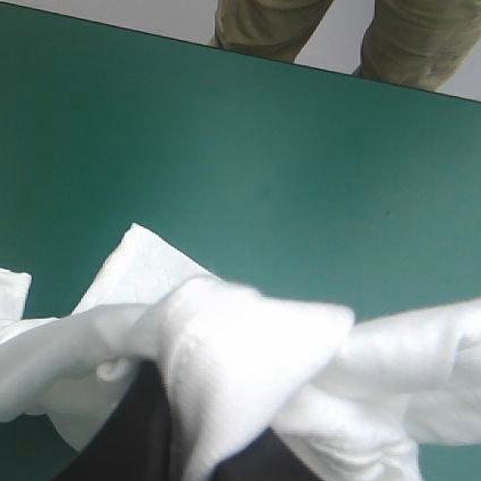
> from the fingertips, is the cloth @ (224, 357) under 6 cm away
yep
